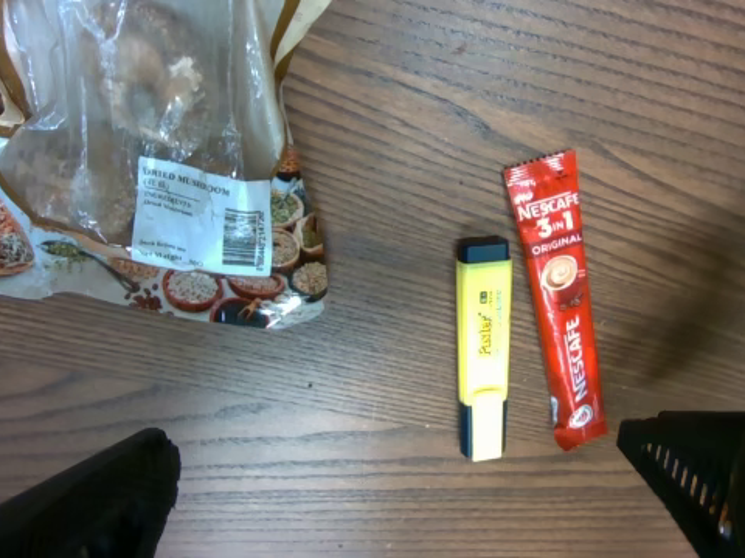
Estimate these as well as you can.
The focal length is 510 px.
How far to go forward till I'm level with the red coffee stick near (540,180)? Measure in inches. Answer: ~6.0 in
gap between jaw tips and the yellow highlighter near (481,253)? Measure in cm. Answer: ~13.8 cm
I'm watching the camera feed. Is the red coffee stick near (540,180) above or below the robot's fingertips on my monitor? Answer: above
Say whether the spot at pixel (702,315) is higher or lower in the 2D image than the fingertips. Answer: higher
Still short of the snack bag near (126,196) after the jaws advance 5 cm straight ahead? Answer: yes
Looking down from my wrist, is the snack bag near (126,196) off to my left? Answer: yes
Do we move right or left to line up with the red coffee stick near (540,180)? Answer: right
